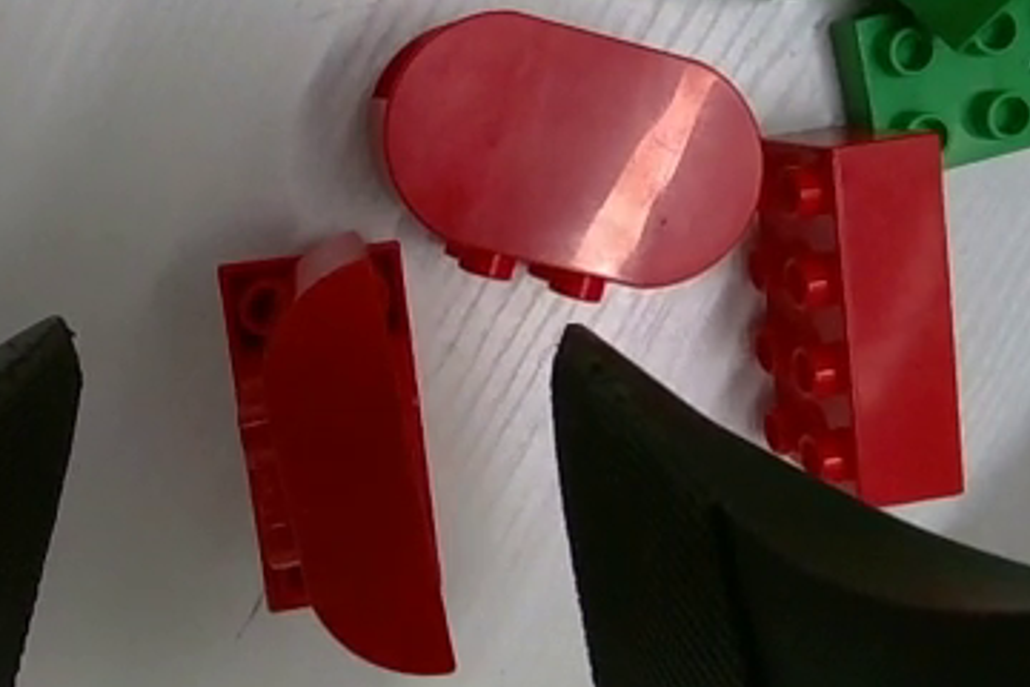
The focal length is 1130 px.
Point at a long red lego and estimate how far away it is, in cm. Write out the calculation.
Position in the image: (848, 264)
Opposite edges: (763, 325), (951, 312)
Size in the image = sqrt((951 - 763)^2 + (325 - 312)^2) = 188 px
True size: about 3.3 cm
Depth = focal length * true size / size in the image = 1130 * 3.3 / 188 = 19.8 cm
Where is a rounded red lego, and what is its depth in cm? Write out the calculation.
Position in the image: (567, 153)
Opposite edges: (379, 111), (755, 212)
Size in the image = sqrt((755 - 379)^2 + (212 - 111)^2) = 389 px
True size: about 6.4 cm
Depth = focal length * true size / size in the image = 1130 * 6.4 / 389 = 18.6 cm
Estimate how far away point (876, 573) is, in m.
0.071
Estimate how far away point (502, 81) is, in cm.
17.8
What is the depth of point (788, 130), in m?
0.214
